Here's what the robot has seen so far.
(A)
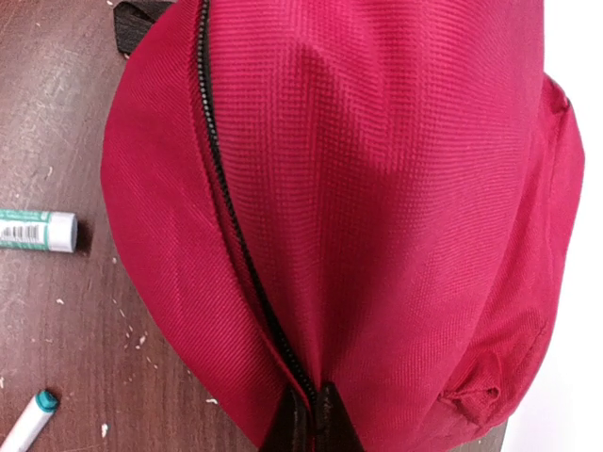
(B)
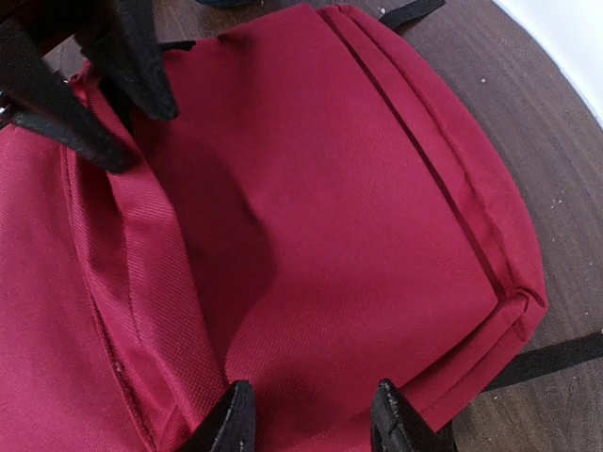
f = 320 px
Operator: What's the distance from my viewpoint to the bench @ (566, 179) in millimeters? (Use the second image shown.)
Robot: The estimated depth of the bench @ (566, 179) from the camera is 241 millimeters.
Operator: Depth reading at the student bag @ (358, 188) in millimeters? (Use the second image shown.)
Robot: The student bag @ (358, 188) sits 168 millimeters from the camera.
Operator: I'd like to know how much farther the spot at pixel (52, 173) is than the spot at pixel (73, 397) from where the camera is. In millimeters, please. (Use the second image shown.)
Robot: The range offset of the spot at pixel (52, 173) beyond the spot at pixel (73, 397) is 34 millimeters.
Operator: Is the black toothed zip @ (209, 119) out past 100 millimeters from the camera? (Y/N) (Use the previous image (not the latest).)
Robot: N
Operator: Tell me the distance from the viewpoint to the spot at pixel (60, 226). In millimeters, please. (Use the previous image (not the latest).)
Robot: The distance between the camera and the spot at pixel (60, 226) comes out to 122 millimeters.
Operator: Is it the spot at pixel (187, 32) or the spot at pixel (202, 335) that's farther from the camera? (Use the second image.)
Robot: Of the two, the spot at pixel (187, 32) and the spot at pixel (202, 335), the farther is the spot at pixel (187, 32).
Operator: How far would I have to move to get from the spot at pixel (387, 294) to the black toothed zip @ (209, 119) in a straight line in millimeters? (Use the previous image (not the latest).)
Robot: distance from the spot at pixel (387, 294) to the black toothed zip @ (209, 119) is roughly 60 millimeters
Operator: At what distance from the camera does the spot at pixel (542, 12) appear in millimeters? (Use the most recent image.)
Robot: By my estimate, the spot at pixel (542, 12) is 272 millimeters from the camera.
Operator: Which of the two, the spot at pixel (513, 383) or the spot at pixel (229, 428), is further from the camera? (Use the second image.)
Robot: Of the spot at pixel (513, 383) and the spot at pixel (229, 428), the camera is farther from the spot at pixel (513, 383).
